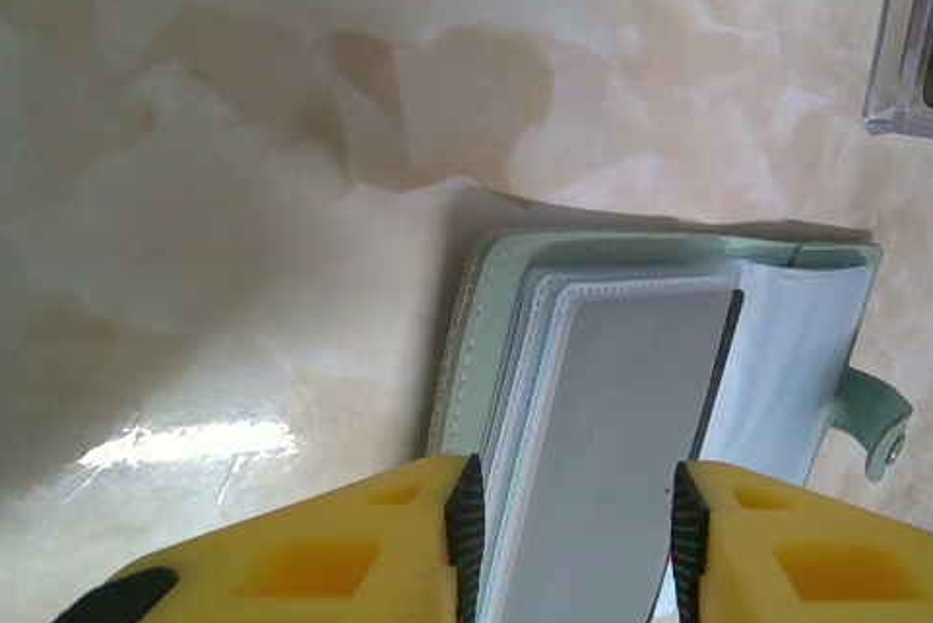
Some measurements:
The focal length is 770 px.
| axial distance tip to the grey-green bifold card holder at (610,356) | 4 cm |
